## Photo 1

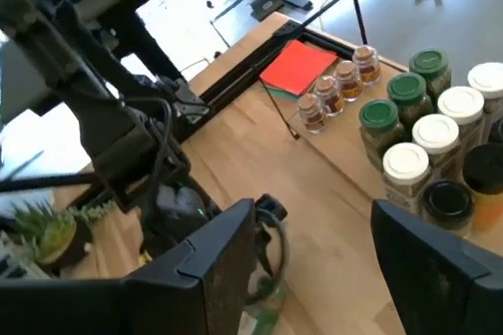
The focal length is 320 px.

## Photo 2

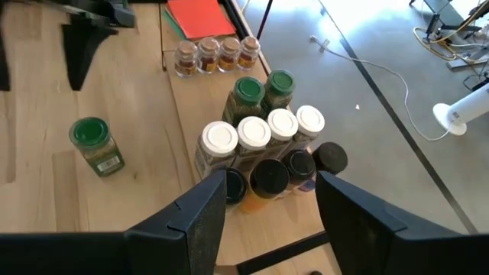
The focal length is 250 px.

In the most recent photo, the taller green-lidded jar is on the left.
